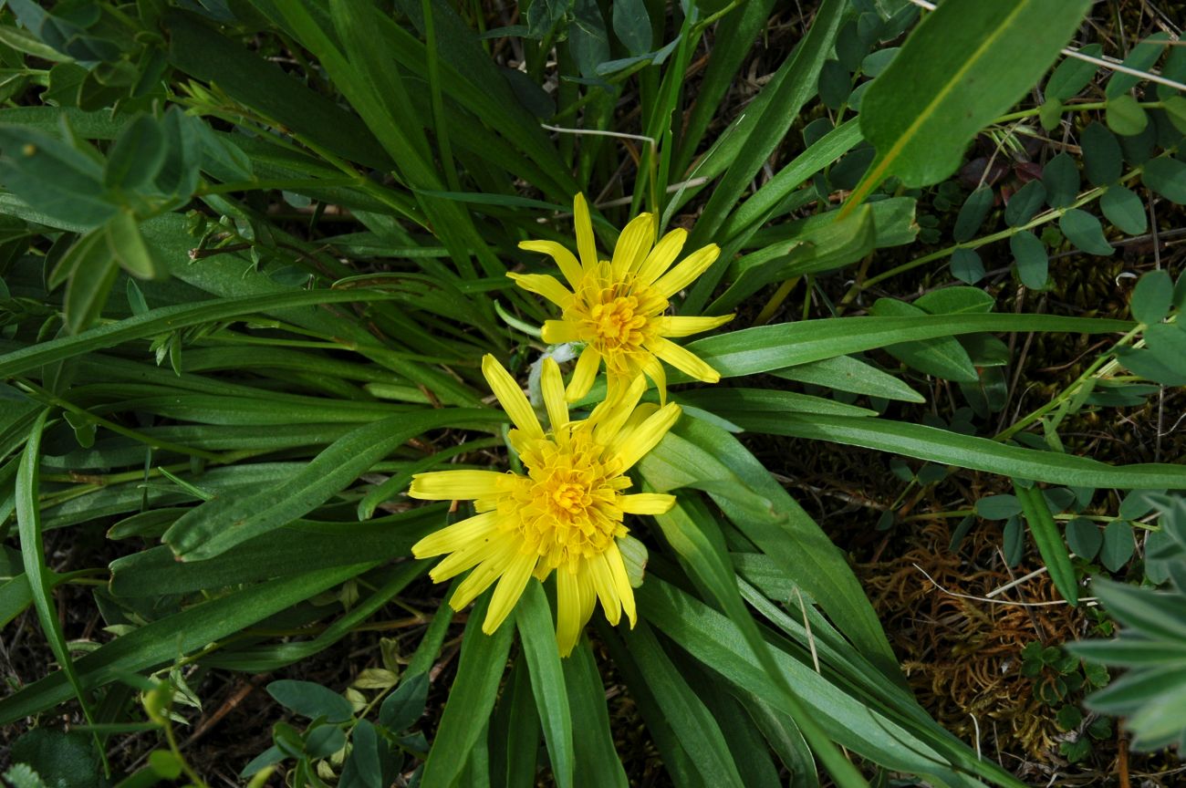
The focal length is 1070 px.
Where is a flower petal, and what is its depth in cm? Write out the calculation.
Location: (457, 485)
Endpoints: (408, 490), (505, 482)
Apparent size = sqrt((505 - 408)**2 + (490 - 482)**2) = 97 px
Physical size ~ 1.8 cm
Distance from the camera = focal length * physical size / apparent size = 1070 * 1.8 / 97 = 19.9 cm
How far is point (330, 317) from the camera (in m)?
0.22
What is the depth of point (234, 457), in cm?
23.5
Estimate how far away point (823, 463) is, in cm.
25.3
